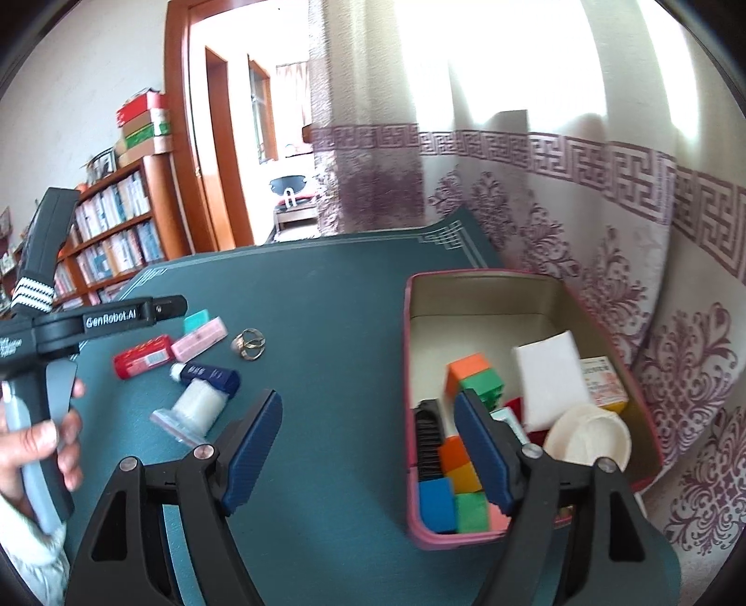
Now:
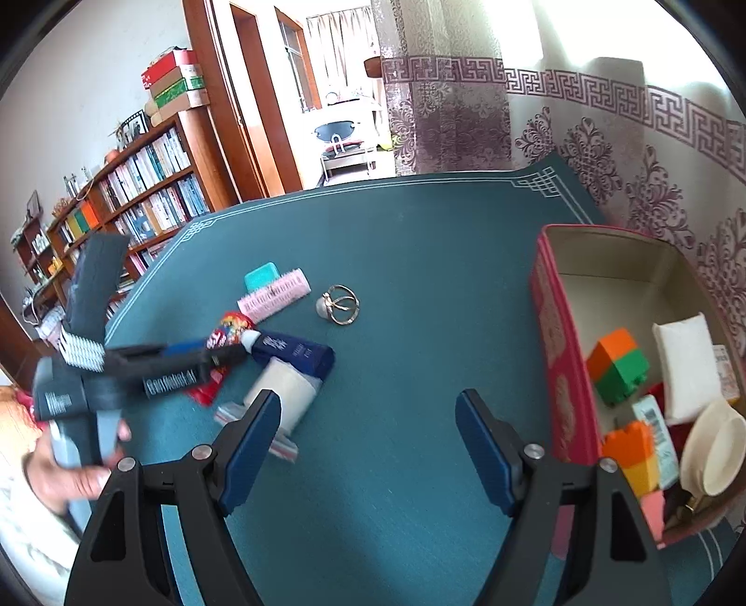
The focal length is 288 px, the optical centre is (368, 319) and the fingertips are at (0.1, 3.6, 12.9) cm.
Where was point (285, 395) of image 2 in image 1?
[201, 405]
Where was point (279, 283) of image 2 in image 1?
[203, 328]
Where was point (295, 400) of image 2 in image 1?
[209, 409]
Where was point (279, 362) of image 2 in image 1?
[198, 381]
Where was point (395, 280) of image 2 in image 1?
[296, 326]
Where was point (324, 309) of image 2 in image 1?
[236, 347]
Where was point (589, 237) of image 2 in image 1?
[461, 281]
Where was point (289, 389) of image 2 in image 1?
[204, 401]
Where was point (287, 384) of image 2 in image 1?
[203, 397]
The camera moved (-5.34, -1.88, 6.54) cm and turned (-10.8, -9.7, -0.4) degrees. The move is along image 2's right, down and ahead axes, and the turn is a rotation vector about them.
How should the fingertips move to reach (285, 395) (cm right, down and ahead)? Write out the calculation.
In image 1: (201, 405)
Lens distortion: too large to triangulate
Depth by eye ≈ 17.7 cm
Right of the camera ≈ -5.4 cm
Down from the camera ≈ 5.0 cm
From the fingertips = (right, down, depth) − fingertips = (-5.4, 5.0, 17.7) − (0.1, 3.6, 12.9) = (-5.5, 1.4, 4.8) cm
Would closing now pinch that exact spot? no
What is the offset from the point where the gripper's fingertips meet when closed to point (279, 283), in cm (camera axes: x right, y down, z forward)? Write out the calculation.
In image 1: (203, 328)
Lens distortion: too large to triangulate
Depth by eye ≈ 26.7 cm
Right of the camera ≈ -8.6 cm
Down from the camera ≈ -3.5 cm
From the fingertips = (right, down, depth) − fingertips = (-8.6, -3.5, 26.7) − (0.1, 3.6, 12.9) = (-8.7, -7.1, 13.8) cm
Would closing now pinch that exact spot? no
